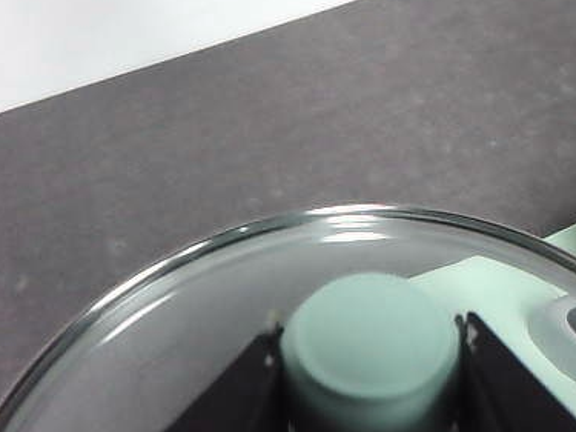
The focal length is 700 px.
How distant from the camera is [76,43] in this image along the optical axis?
63.2 centimetres

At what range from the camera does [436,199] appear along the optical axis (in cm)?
50.9

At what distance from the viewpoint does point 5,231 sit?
21.57 inches

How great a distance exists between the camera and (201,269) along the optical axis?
0.182 metres

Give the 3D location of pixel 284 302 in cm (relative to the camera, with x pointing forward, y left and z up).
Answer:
(17.5, 0.1, -2.1)

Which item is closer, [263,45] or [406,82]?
[406,82]

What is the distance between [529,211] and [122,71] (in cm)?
39.5

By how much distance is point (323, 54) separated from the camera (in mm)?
650

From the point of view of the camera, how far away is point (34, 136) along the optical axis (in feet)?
2.028

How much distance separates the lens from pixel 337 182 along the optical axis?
0.535m

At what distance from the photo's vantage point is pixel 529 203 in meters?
0.494

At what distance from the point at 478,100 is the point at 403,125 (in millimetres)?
71

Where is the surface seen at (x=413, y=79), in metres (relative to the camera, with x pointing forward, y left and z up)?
(0.606, -0.111, 0.122)

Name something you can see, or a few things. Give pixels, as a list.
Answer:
- glass lid [178, 375]

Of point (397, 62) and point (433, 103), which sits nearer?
point (433, 103)

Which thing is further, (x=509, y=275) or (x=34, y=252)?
(x=34, y=252)

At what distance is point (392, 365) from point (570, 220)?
418 mm

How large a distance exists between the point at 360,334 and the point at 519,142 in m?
0.466
